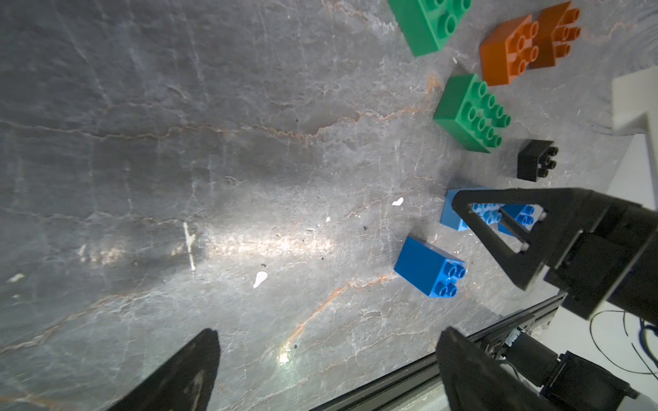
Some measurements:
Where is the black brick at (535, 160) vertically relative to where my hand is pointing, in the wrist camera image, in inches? 0.8 up
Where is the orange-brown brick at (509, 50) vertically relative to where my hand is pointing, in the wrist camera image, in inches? 4.3 up
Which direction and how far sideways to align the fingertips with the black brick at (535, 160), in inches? 8.8 right
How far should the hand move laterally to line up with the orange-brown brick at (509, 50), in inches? 5.2 right
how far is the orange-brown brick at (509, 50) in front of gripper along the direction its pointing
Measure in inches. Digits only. 5.3
